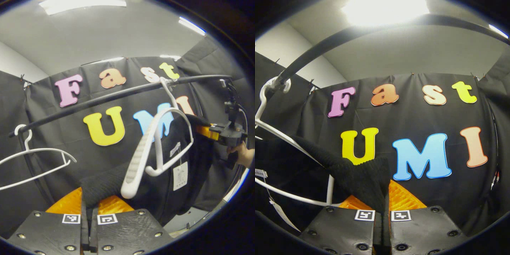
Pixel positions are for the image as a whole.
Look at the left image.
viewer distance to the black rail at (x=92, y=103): 23 centimeters
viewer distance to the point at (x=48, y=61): 160 centimeters
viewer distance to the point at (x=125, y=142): 83 centimeters
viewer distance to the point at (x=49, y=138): 80 centimeters
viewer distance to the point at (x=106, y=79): 98 centimeters
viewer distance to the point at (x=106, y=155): 80 centimeters
